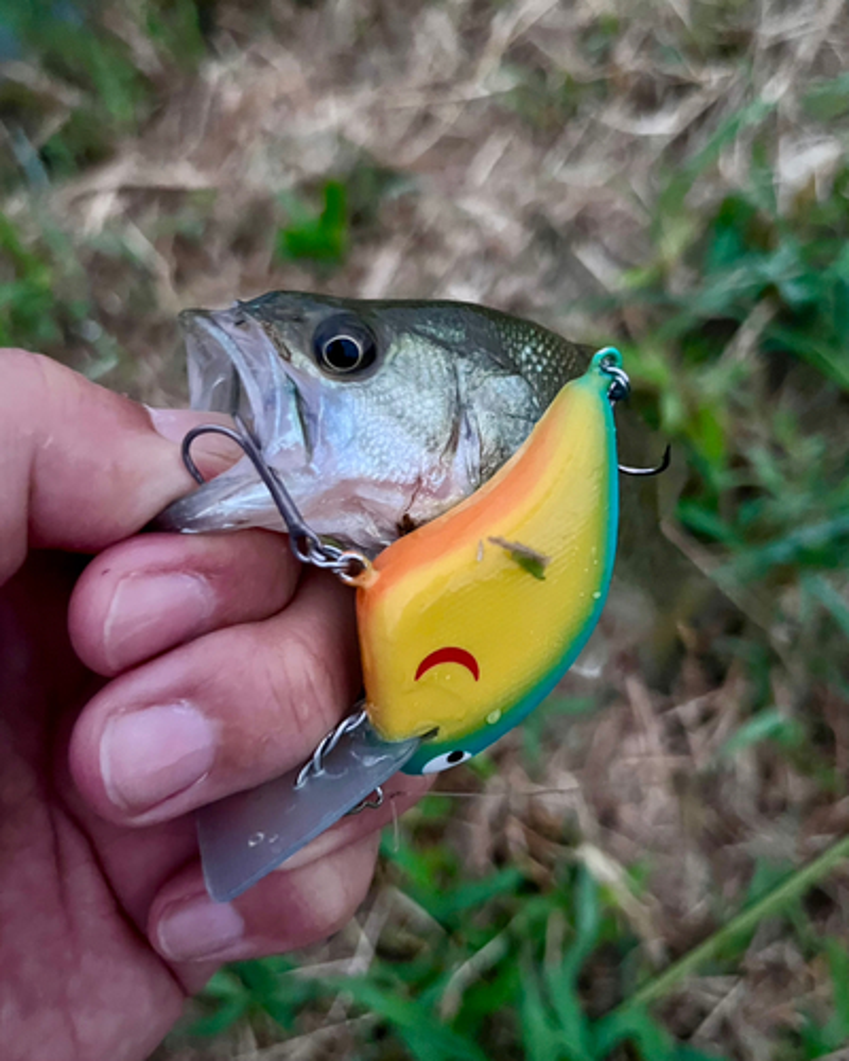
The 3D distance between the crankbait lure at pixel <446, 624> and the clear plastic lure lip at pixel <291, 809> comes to 1 in.
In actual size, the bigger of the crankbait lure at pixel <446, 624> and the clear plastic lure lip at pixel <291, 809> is the crankbait lure.
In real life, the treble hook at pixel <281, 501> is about 1 in long.
